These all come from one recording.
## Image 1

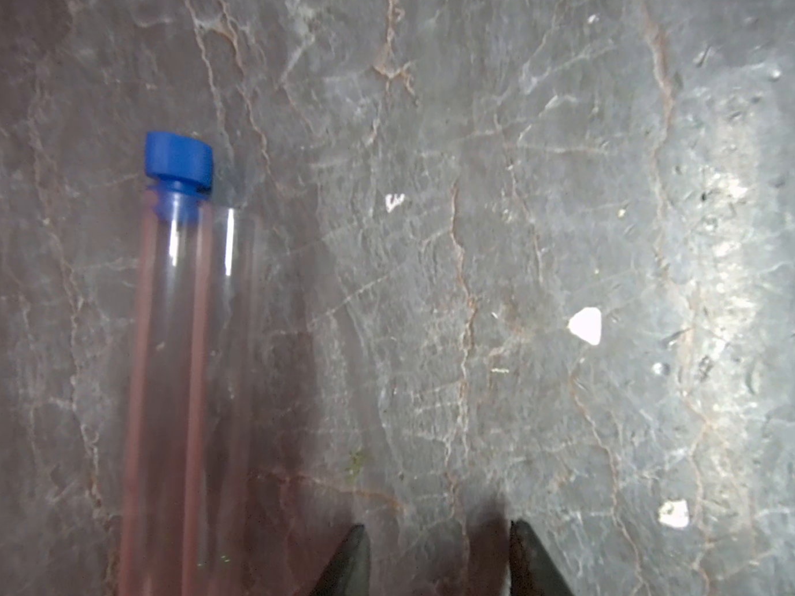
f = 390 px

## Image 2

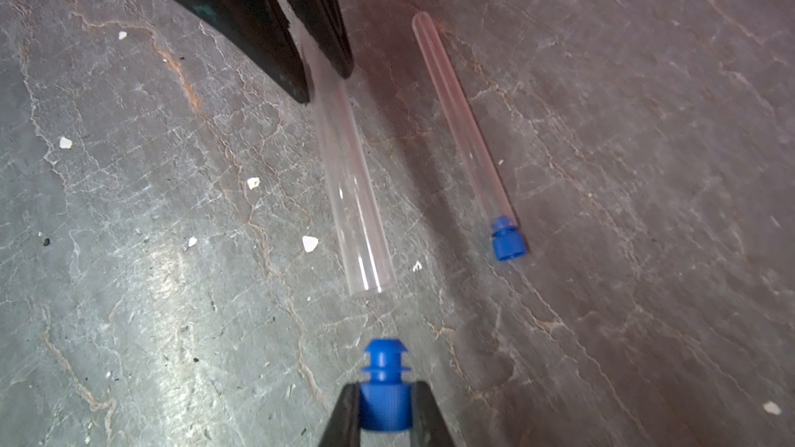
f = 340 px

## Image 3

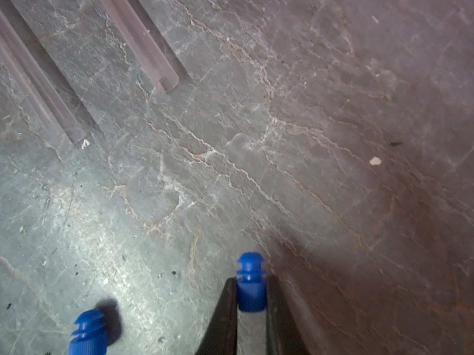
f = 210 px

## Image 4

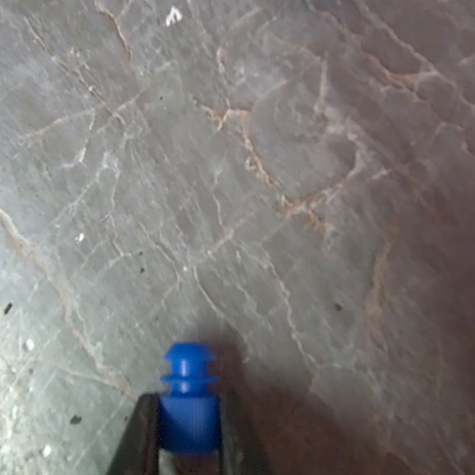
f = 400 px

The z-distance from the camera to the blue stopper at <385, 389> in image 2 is 88 mm.
